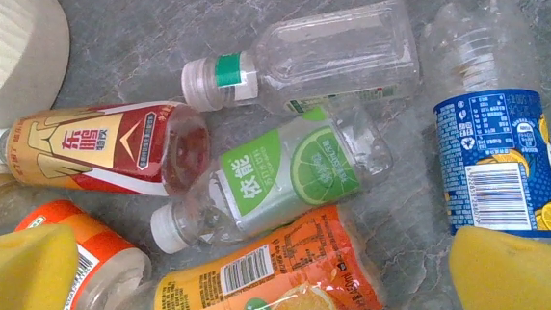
1. If the image were rotated a full 360 degrees, which side would the red-and-gold bottle @ (95,148) be on, left or right?
left
2. Which direction, left or right from the camera's perspective, does the red-and-gold bottle @ (95,148) travel if someone pushes it directly toward the blue-labelled bottle @ (494,163)?
right
3. Reading the scene right to left like a line of text, which comes first, the blue-labelled bottle @ (494,163) or the orange-labelled bottle @ (270,287)?
the blue-labelled bottle
4. Suppose the photo is turned upside down. Does the orange-labelled bottle @ (270,287) end up nearer the bottom than the green-labelled bottle @ (278,181)?
no
5. When handing tools across in bottom-to-top image order, which of the green-labelled bottle @ (278,181) or the orange-labelled bottle @ (270,287) passes over last?
the green-labelled bottle
